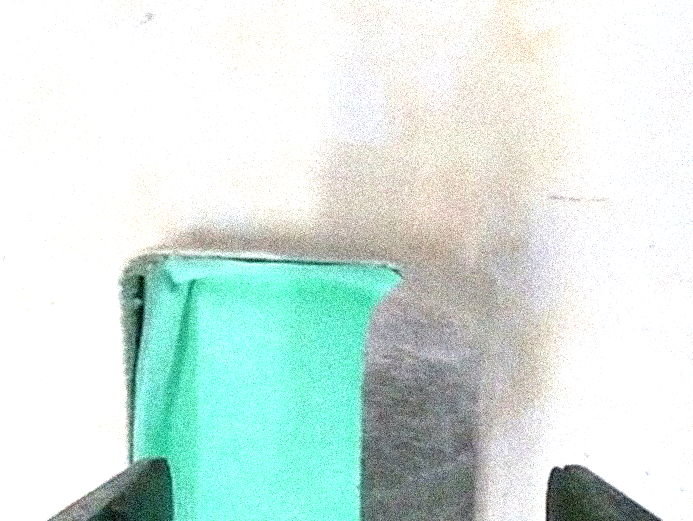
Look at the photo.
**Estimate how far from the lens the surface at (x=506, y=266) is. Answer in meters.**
~0.203m

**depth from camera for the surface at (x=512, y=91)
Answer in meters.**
~0.198m

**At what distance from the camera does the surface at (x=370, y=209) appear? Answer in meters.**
~0.205m

